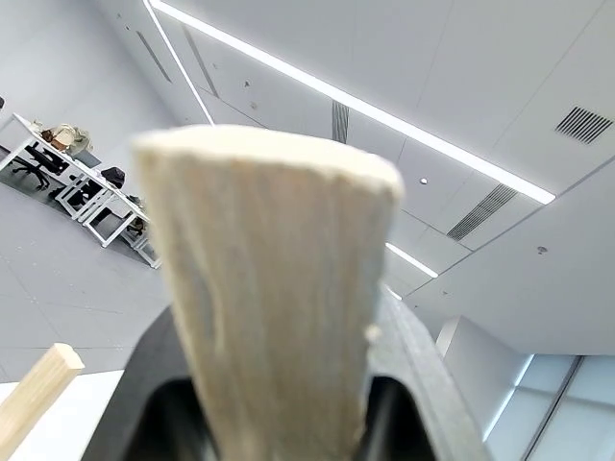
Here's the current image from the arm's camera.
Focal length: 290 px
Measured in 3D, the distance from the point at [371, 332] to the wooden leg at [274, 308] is 2.3 cm.
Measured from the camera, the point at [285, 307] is 5.6 cm away.
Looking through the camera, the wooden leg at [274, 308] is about 5.6 cm away.
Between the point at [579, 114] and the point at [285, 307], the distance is 217.7 cm.
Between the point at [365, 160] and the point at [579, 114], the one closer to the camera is the point at [365, 160].
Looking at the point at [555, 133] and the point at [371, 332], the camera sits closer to the point at [371, 332].
